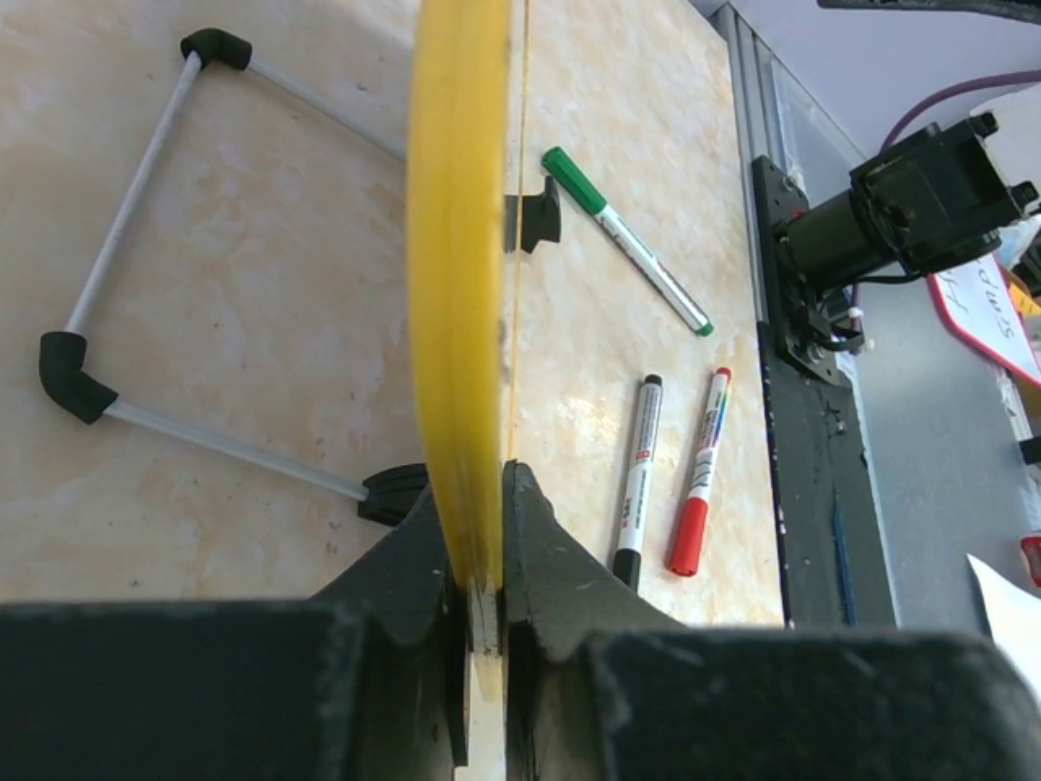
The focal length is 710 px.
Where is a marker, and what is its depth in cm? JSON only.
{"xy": [560, 163], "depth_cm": 37.5}
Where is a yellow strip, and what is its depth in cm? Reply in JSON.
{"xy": [454, 170], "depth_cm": 6.2}
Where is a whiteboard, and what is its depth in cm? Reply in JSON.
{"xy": [976, 309], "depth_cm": 84.3}
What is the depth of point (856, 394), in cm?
53.9
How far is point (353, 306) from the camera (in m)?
0.26
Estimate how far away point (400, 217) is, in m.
0.29
